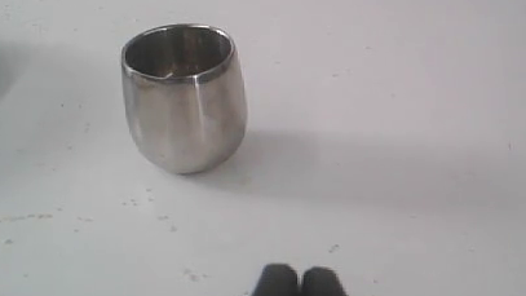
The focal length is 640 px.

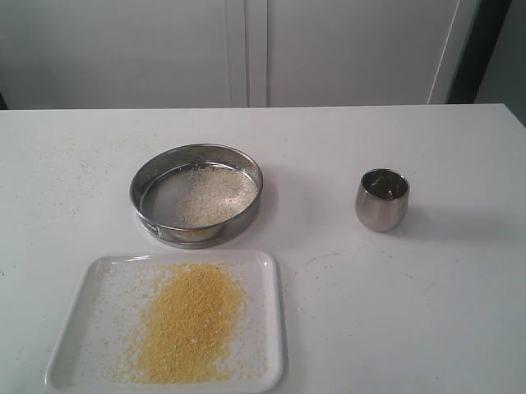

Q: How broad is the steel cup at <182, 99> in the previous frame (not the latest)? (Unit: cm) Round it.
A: 7 centimetres or so.
